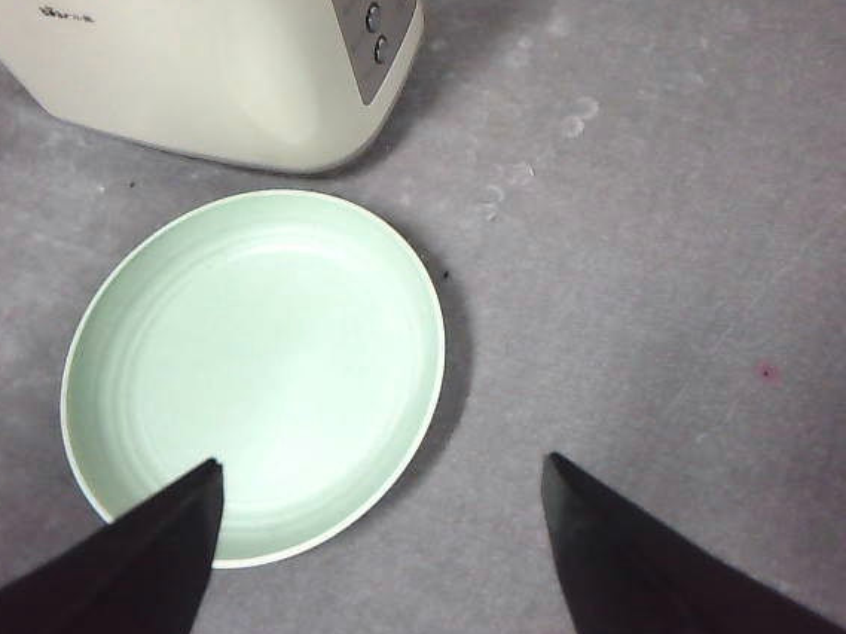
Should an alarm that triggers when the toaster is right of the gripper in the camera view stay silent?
Yes
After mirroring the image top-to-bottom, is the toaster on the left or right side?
Left
